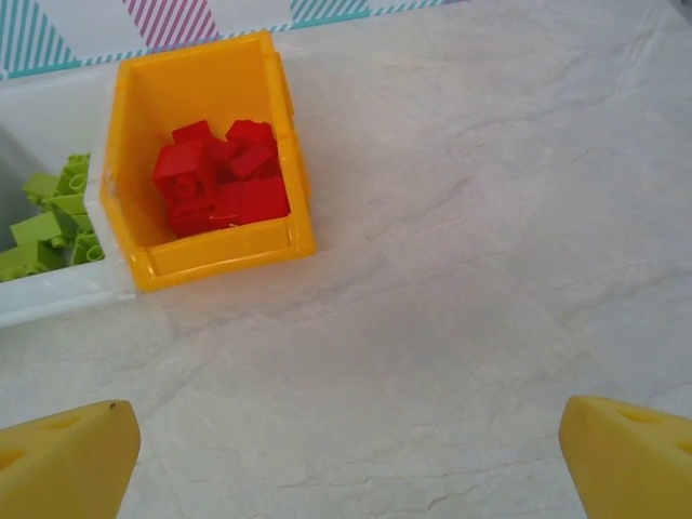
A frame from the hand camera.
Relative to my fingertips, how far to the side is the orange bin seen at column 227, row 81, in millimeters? Probably 93 mm to the left.
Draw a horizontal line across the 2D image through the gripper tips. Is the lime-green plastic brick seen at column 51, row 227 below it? No.
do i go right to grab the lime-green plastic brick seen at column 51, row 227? no
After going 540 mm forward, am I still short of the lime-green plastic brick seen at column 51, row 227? no
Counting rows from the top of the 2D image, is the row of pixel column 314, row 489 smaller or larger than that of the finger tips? The row number is larger for pixel column 314, row 489.
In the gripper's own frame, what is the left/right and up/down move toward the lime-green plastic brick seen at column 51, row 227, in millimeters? Go 215 mm to the left and 42 mm down.
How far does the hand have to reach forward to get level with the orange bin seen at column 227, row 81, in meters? Around 0.298 m forward.
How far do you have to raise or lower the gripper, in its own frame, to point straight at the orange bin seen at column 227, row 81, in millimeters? The gripper's vertical error to the orange bin seen at column 227, row 81, expressed in its own frame, is 52 mm up.
